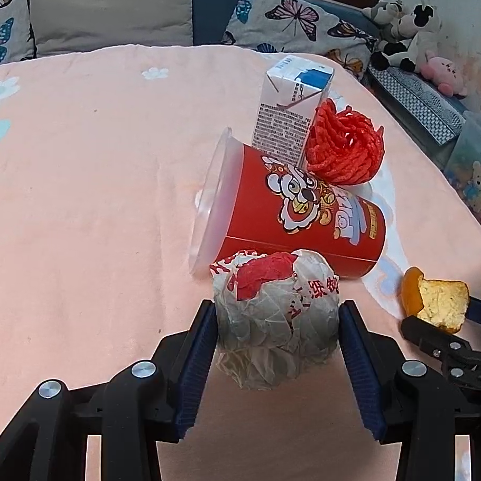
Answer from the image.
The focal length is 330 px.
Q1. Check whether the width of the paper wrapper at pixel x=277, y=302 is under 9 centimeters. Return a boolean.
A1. true

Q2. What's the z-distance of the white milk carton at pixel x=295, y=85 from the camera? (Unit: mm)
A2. 199 millimeters

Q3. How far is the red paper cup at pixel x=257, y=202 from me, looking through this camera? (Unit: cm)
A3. 16.8 centimeters

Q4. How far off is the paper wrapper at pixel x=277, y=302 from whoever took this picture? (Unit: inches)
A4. 4.3 inches

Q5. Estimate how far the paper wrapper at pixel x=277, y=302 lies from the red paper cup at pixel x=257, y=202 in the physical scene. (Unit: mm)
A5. 71 millimeters

